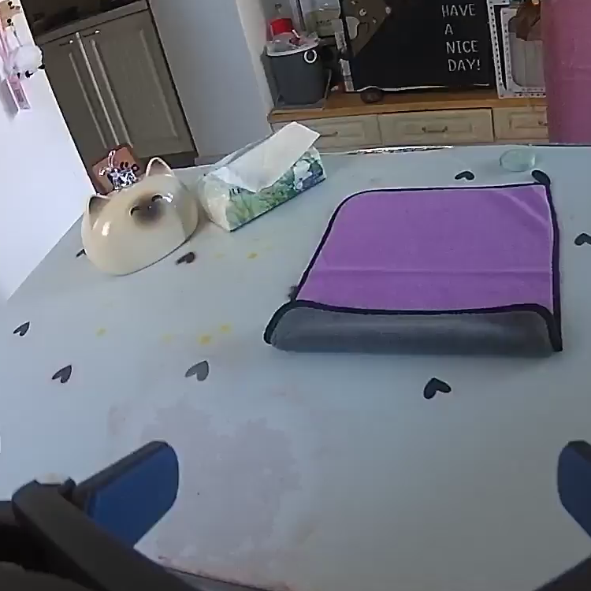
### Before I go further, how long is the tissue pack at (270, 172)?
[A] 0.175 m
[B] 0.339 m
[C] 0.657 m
[A] 0.175 m

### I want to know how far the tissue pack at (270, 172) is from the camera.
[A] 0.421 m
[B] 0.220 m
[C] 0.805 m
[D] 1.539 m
[C] 0.805 m

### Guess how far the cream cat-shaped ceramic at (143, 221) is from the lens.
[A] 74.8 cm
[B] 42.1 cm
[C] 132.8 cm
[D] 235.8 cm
[A] 74.8 cm

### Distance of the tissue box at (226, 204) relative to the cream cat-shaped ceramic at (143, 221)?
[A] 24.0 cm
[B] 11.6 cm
[B] 11.6 cm

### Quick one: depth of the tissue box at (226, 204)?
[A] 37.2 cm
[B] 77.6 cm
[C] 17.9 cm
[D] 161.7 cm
[B] 77.6 cm

